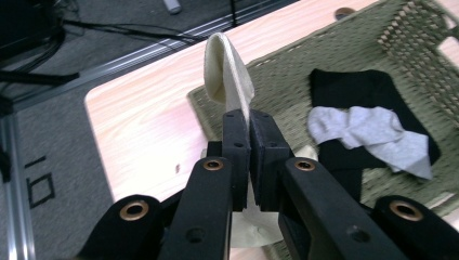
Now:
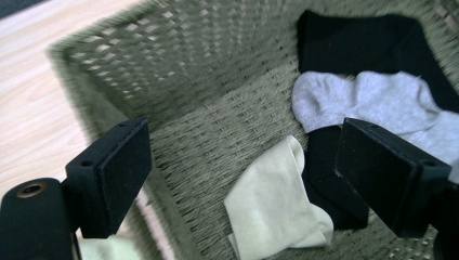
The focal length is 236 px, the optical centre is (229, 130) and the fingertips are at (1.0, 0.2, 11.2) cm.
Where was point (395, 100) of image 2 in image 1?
[374, 123]
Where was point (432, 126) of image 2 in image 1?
[398, 139]
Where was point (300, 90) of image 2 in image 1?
[312, 117]
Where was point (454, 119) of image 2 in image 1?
[415, 136]
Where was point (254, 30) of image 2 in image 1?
[283, 82]
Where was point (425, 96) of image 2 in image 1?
[395, 122]
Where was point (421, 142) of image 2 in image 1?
[391, 149]
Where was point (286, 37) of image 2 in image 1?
[302, 85]
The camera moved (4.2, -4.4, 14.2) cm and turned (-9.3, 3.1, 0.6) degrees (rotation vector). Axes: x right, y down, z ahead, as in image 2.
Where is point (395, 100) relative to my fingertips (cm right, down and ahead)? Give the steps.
Match in image 1: (374, 123)
Lens distortion: small
With the camera's turn undone = (374, 123) rotated by (9.3, -3.1, -0.6) degrees = (359, 84)
Disparity in x = 359 - 395 = -36 px
Pixels from centre = 359 - 229 = 130 px
Depth = (focal length * move right - pixels from centre * move ahead) / disparity = (236 * 4.2 - 130 * 14.2) / (-36) = (991.2 - 1846) / (-36) = -854.8 / (-36) = 23.7 cm
Right of the camera: about 16.9 cm
Down from the camera: about -3.1 cm
Offset = (right, down, depth) - fingertips = (16.9, -3.1, 23.7) - (1.0, 0.2, 11.2) = (15.9, -3.3, 12.5) cm
Would closing now pinch that exact spot? no
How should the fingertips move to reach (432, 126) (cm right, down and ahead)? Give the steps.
Match in image 1: (398, 139)
Lens distortion: small
With the camera's turn undone = (398, 139) rotated by (9.3, -3.1, -0.6) degrees = (380, 99)
Disparity in x = 380 - 432 = -52 px
Pixels from centre = 380 - 229 = 151 px
Depth = (focal length * move right - pixels from centre * move ahead) / disparity = (236 * 4.2 - 151 * 14.2) / (-52) = (991.2 - 2144.2) / (-52) = -1153 / (-52) = 22.2 cm
Right of the camera: about 19.3 cm
Down from the camera: about -0.4 cm
Offset = (right, down, depth) - fingertips = (19.3, -0.4, 22.2) - (1.0, 0.2, 11.2) = (18.3, -0.6, 11.0) cm
Would closing now pinch that exact spot? no
